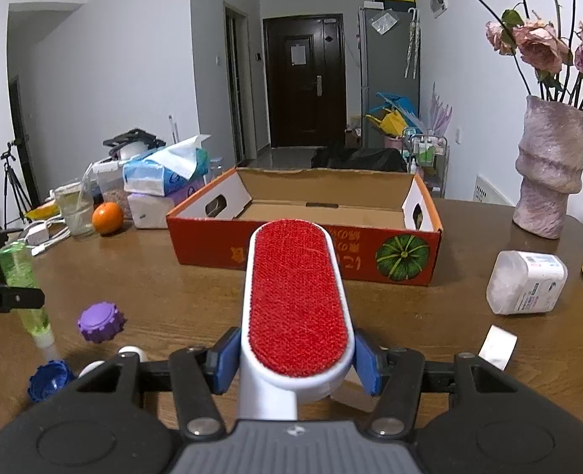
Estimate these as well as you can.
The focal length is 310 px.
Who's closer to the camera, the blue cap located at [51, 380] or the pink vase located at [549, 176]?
The nearer one is the blue cap.
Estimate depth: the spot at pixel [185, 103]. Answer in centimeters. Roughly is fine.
Looks like 256 cm.
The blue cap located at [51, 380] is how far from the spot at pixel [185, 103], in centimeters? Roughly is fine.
Best guess: 280 cm.
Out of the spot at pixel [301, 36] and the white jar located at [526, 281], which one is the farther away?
The spot at pixel [301, 36] is the more distant one.
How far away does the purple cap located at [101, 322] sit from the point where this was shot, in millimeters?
Looks like 282 mm.
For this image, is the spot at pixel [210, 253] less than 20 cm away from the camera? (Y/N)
N
